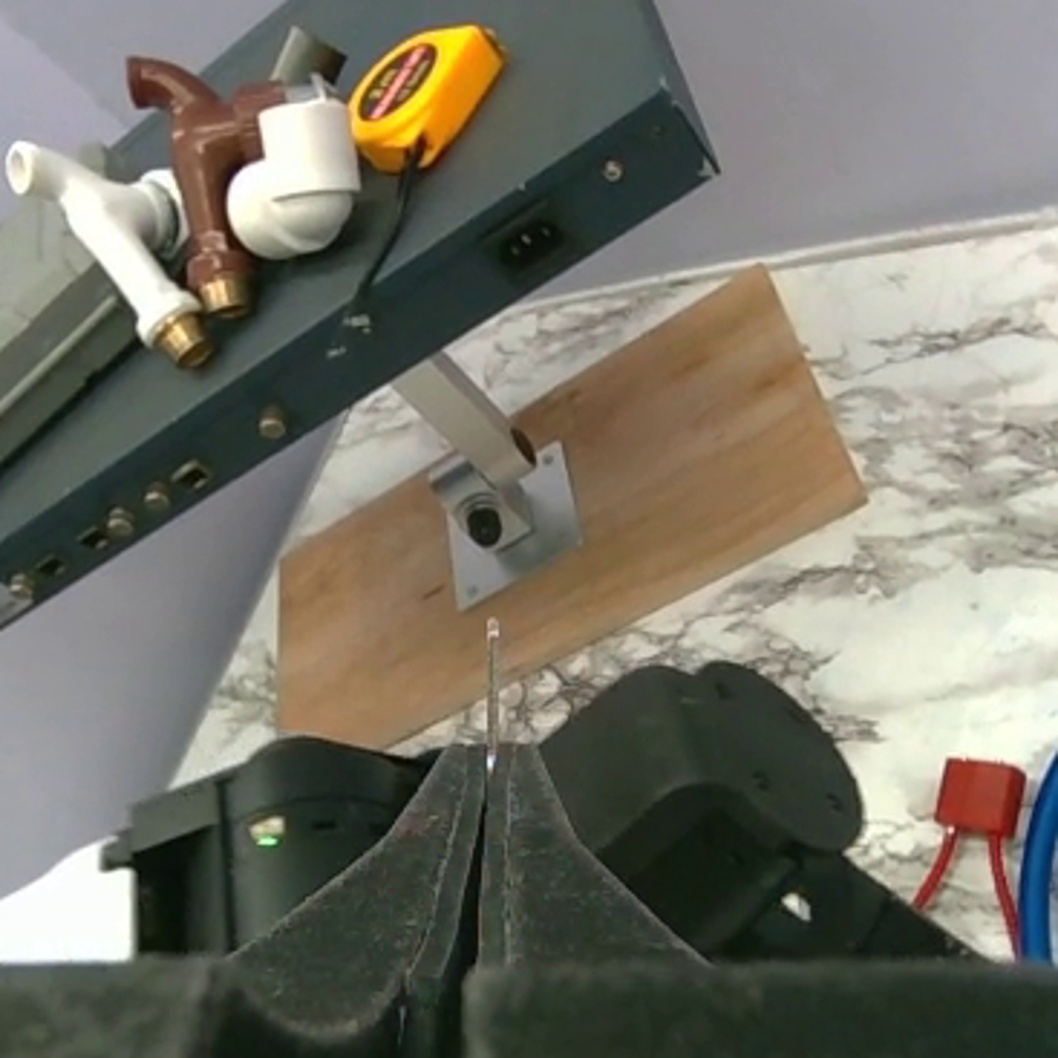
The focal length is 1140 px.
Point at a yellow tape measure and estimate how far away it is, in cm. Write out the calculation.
Pixel: (422, 96)
Endpoints: (366, 160), (477, 27)
Apparent span = √((477 − 366)² + (160 − 27)²) = 173 px
Real span ≈ 6.5 cm
Depth = focal length × real span / apparent span = 1140 × 6.5 / 173 = 42.8 cm
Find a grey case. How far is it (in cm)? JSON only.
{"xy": [30, 315], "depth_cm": 48.7}
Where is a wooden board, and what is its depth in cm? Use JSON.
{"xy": [710, 459], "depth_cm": 70.2}
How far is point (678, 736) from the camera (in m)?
0.254
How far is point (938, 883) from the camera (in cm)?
51.0
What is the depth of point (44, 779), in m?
0.855
